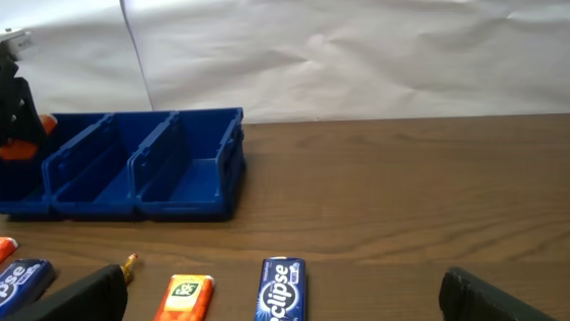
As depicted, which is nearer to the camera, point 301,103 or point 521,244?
point 521,244

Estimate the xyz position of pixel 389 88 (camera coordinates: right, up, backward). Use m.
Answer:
(0.179, 0.123, -0.567)

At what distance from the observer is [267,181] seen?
17.70 inches

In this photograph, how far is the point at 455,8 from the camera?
0.496 metres

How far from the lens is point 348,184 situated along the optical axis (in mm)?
434

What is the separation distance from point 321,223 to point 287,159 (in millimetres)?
151

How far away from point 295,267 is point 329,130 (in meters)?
0.334

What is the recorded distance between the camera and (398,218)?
0.371 metres

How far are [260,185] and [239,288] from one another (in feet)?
0.543

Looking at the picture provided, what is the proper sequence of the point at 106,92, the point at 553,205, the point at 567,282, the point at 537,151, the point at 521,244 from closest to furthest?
1. the point at 567,282
2. the point at 521,244
3. the point at 553,205
4. the point at 537,151
5. the point at 106,92

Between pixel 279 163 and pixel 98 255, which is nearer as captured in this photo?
pixel 98 255

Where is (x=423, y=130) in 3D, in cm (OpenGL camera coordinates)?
(23.6, 5.1, -55.9)

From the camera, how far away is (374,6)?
0.503m

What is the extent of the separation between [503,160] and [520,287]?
236 mm

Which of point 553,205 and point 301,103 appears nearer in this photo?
point 553,205

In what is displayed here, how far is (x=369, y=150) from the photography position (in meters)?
0.509

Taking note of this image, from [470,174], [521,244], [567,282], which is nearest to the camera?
[567,282]

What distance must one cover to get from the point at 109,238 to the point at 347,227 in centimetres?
26.5

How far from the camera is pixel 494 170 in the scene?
17.46 inches

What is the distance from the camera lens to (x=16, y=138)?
1.161ft

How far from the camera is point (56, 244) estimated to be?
364 millimetres

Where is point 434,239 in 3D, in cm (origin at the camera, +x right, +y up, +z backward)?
(15.5, -8.2, -34.0)

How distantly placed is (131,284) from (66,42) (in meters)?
0.465
